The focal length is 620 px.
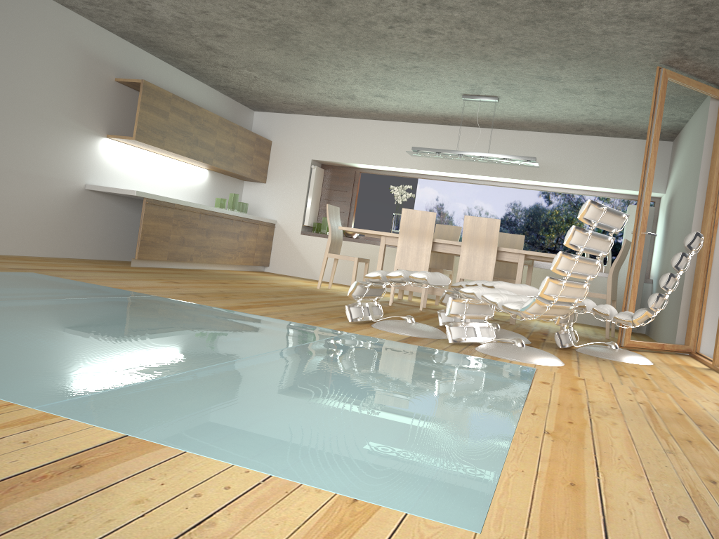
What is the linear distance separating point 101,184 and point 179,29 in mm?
1900

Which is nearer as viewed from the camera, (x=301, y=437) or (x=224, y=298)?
(x=301, y=437)

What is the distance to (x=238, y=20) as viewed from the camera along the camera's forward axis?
5.72 metres

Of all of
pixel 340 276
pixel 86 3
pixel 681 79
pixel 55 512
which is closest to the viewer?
pixel 55 512

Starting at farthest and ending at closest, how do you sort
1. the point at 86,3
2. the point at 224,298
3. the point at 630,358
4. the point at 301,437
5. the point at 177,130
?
the point at 177,130 > the point at 86,3 > the point at 224,298 > the point at 630,358 > the point at 301,437

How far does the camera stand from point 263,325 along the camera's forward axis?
3610mm

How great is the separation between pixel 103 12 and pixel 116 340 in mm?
4644

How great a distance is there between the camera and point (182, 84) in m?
7.93

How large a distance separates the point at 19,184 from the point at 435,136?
5.29 metres

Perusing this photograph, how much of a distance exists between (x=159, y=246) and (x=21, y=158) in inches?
65.1

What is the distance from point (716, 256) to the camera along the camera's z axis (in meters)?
5.69

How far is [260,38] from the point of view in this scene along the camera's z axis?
613cm

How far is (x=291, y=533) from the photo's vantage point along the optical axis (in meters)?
1.08

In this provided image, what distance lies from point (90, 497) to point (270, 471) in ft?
1.24

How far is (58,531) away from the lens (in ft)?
3.18

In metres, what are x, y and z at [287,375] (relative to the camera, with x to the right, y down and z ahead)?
(-0.27, 0.47, 2.35)

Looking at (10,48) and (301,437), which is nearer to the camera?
(301,437)

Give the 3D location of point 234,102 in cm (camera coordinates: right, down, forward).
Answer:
(-184, -219, 914)

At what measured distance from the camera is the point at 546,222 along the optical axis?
8.69 meters

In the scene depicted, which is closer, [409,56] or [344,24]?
[344,24]

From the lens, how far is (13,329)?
8.07 feet

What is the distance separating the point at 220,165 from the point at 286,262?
188 centimetres

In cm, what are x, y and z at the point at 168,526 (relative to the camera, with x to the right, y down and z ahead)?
(-32, 46, 104)
